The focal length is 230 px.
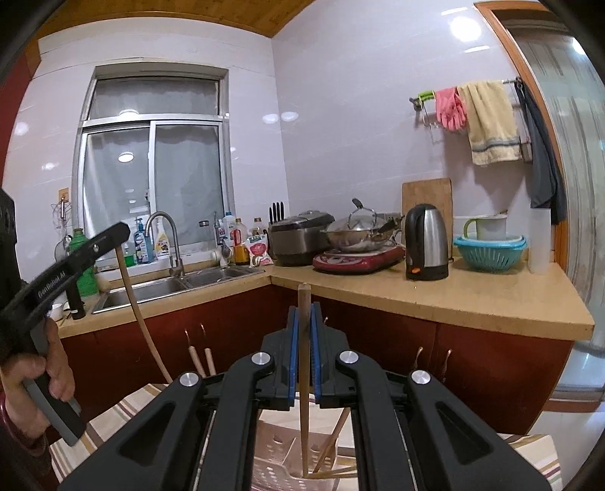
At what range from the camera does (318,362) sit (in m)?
0.08

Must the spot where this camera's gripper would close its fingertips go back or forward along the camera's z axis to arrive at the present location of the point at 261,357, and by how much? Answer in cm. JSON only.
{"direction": "back", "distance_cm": 5.0}

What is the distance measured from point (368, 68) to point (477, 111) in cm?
72.1

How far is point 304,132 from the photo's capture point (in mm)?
1486

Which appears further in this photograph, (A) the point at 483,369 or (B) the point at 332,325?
(B) the point at 332,325

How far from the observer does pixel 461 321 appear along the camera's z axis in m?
0.41

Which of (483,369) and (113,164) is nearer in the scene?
(483,369)

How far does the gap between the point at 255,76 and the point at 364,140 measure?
46.62 inches

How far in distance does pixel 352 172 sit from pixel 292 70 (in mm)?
1095

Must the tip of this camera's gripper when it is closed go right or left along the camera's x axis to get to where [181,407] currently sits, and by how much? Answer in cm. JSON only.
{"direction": "left", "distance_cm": 3.9}

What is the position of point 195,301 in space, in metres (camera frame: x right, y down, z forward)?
(-0.402, 0.173, 0.785)

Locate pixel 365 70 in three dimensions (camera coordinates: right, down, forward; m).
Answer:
(0.358, -1.075, 0.997)

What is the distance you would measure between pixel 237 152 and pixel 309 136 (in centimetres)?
51.5

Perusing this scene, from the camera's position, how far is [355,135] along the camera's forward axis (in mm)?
1184

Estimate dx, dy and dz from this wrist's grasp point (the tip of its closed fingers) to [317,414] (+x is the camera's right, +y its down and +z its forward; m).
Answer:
(0.030, 0.319, 0.299)

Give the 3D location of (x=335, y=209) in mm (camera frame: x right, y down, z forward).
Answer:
(200, -281, 1402)

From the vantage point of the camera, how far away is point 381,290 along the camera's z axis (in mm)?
631

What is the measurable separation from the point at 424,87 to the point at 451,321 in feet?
3.48

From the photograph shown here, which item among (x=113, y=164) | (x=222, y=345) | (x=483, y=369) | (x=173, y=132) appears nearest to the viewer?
(x=483, y=369)

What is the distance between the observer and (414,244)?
0.63 metres

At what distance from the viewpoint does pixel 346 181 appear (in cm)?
130.2

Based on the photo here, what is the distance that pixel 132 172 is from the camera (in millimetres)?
1162

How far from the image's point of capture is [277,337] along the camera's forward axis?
0.10 metres

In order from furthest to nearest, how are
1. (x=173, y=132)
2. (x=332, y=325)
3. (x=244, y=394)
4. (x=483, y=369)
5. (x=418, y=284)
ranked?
(x=173, y=132)
(x=332, y=325)
(x=418, y=284)
(x=483, y=369)
(x=244, y=394)

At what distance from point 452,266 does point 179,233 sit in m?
1.55

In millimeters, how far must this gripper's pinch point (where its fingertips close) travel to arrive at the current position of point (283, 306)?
886

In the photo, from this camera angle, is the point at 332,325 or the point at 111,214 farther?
the point at 111,214
